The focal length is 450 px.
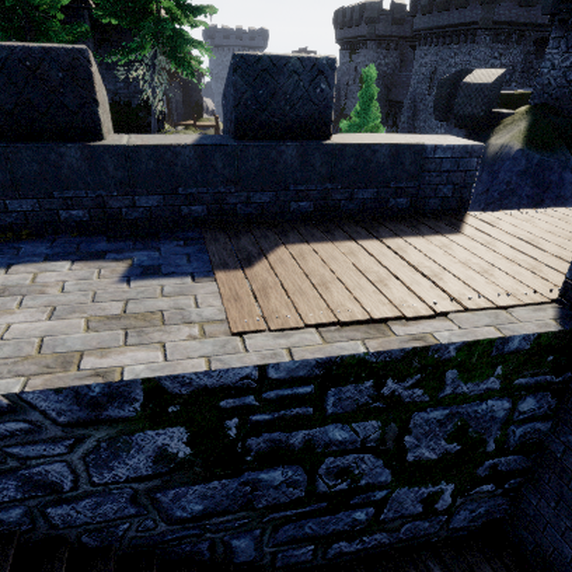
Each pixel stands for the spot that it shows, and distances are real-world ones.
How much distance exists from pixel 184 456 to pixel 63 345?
50.9 inches

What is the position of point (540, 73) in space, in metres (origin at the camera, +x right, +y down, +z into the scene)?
(10.14, -8.28, 19.38)

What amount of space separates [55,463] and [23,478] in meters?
0.27

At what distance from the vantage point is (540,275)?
502 centimetres

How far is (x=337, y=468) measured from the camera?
3990 mm

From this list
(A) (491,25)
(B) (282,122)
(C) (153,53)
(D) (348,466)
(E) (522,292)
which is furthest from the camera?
(A) (491,25)

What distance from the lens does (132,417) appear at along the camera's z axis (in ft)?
10.5

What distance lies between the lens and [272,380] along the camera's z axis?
3392 millimetres

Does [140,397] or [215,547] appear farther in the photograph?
[215,547]

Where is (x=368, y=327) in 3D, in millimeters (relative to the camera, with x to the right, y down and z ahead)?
(719, 386, 3944)

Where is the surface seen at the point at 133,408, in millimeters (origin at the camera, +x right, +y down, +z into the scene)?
(-1119, 911, 3188)

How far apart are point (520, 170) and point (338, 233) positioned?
46.0 feet

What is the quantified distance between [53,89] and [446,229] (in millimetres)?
5244

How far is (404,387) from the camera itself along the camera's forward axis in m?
3.76

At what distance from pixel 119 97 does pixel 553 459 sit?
2859 centimetres

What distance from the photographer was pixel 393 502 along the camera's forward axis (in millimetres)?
4420

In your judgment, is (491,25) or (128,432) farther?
(491,25)

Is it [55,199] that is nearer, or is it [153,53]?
[55,199]

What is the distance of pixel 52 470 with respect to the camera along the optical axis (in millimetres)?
3230

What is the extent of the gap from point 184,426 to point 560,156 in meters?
17.8

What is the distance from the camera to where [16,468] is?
315 cm

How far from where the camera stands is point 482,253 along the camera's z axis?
563 cm

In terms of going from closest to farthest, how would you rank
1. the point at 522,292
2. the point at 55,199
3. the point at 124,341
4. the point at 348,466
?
the point at 124,341 < the point at 348,466 < the point at 522,292 < the point at 55,199
